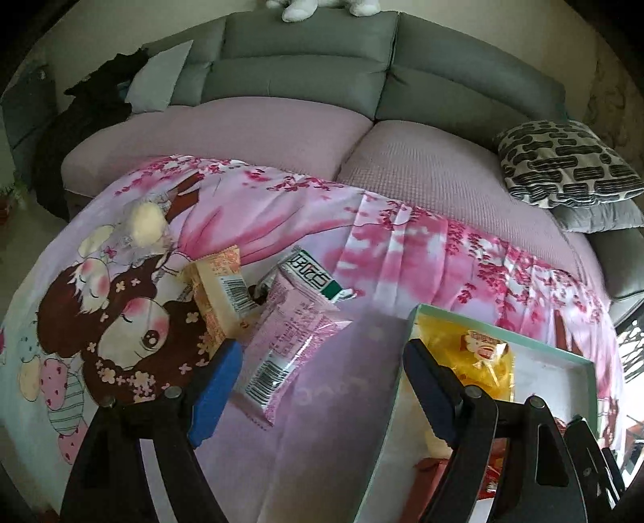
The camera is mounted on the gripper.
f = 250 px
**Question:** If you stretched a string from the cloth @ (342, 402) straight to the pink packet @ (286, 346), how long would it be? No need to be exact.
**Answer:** 7 cm

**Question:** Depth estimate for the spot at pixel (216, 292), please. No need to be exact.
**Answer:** 18 cm

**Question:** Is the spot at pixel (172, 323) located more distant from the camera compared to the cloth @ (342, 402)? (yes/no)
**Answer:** yes

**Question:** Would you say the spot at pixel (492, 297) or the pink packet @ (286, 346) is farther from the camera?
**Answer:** the spot at pixel (492, 297)

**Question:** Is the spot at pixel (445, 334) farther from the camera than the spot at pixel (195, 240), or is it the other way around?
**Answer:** the spot at pixel (195, 240)

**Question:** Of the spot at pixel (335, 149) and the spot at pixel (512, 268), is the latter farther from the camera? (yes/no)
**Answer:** no

